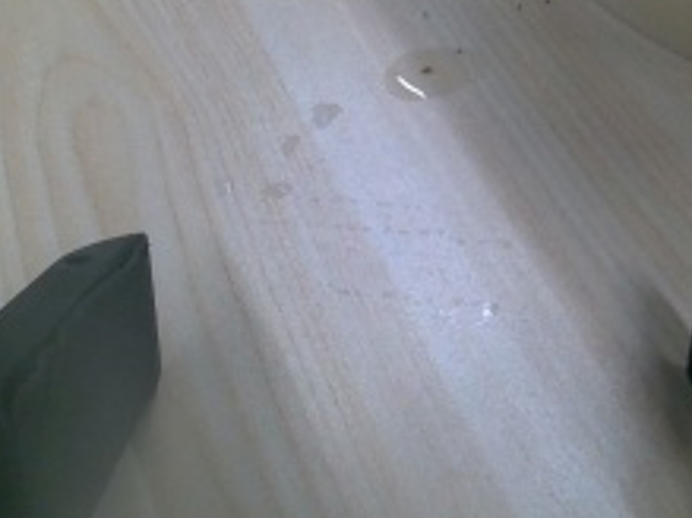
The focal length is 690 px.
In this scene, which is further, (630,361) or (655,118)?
(655,118)

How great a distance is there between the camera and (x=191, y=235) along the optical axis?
0.12 metres

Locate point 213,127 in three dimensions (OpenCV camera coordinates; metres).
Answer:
(-0.024, -0.024, 0.125)

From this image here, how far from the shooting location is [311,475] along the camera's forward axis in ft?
0.32

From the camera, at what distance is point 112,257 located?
0.08m

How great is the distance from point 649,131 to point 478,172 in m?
0.03

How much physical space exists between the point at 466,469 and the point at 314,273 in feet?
0.12

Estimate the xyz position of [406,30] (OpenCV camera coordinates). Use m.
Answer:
(0.012, -0.046, 0.134)

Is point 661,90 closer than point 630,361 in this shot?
No

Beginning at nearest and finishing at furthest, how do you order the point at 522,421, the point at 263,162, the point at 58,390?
the point at 58,390 < the point at 522,421 < the point at 263,162

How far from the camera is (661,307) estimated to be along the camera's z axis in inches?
4.19

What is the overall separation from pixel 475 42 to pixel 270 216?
0.05 m

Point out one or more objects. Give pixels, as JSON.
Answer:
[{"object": "water drop", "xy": [421, 80]}]

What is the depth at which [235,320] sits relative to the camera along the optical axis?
4.25 inches

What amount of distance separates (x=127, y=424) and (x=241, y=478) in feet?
0.07

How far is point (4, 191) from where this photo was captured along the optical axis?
120 millimetres

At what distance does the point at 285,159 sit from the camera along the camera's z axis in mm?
121

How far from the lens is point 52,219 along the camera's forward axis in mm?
117
